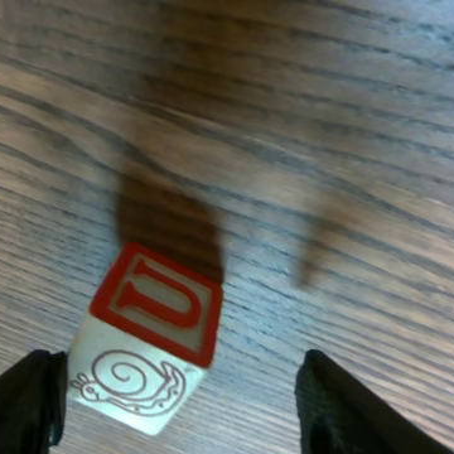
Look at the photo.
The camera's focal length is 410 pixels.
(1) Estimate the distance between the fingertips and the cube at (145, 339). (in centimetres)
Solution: 1.1
